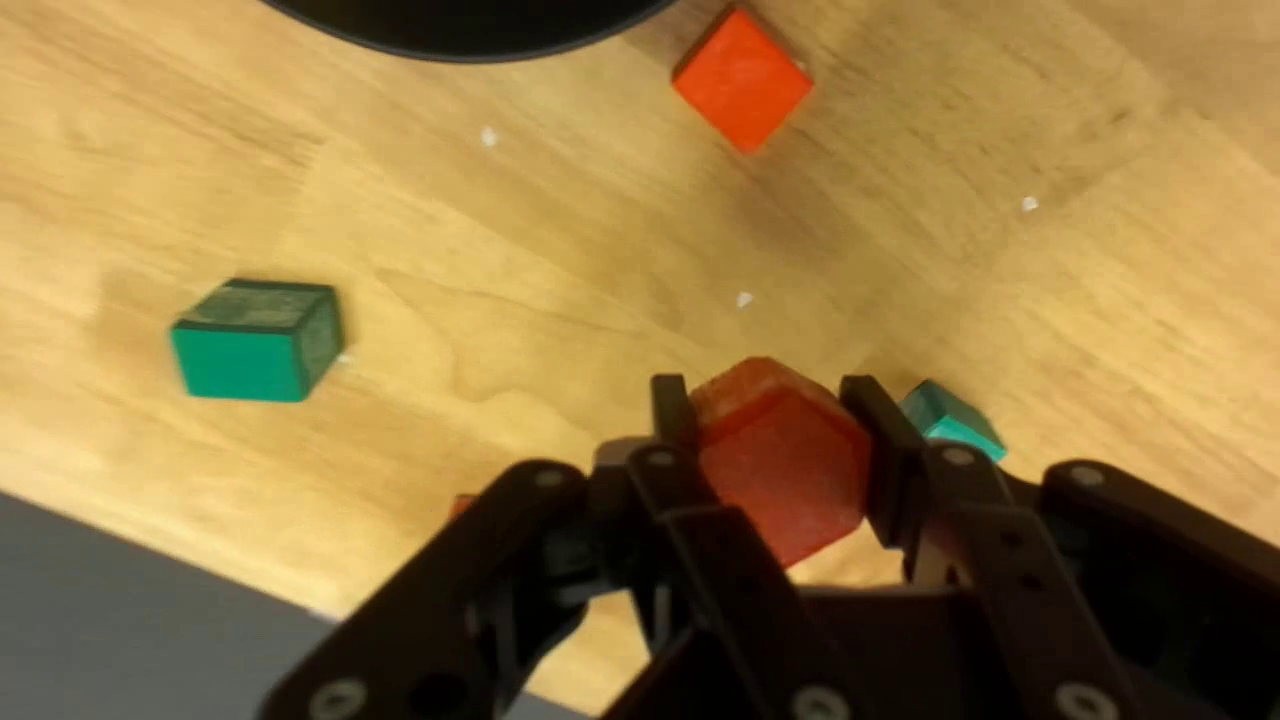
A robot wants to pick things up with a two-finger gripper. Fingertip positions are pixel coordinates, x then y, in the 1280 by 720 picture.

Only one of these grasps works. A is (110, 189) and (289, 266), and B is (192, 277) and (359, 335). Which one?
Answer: B

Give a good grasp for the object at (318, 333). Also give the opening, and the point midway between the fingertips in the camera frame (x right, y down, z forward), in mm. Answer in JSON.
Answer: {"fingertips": [[178, 277], [359, 383]], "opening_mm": 70, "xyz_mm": [-136, -12, 269]}

